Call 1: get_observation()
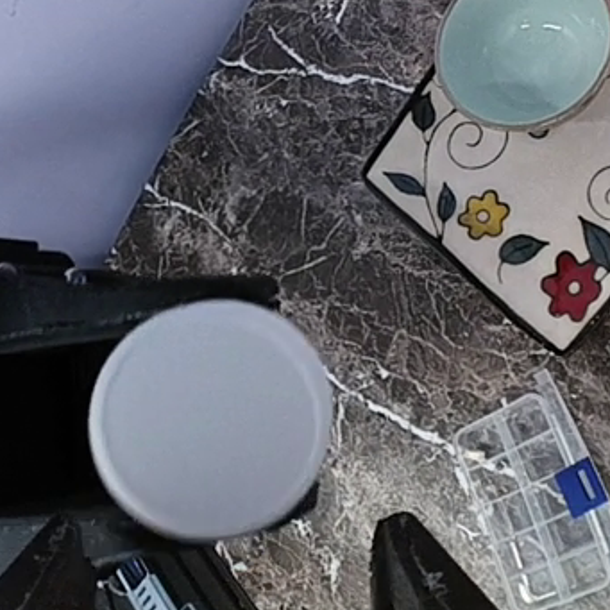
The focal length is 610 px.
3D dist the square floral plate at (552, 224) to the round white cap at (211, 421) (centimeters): 35
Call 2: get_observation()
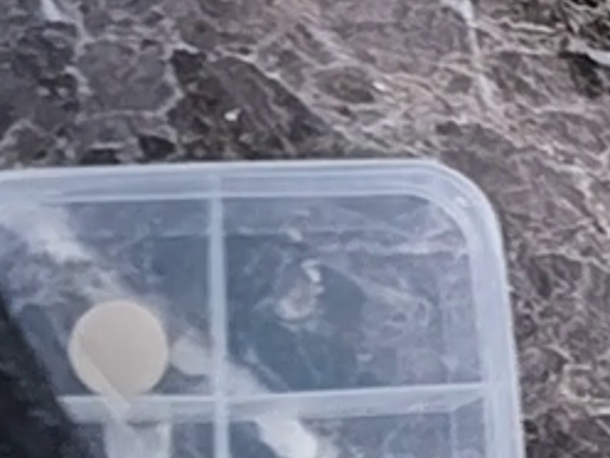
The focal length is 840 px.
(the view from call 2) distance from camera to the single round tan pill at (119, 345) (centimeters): 11
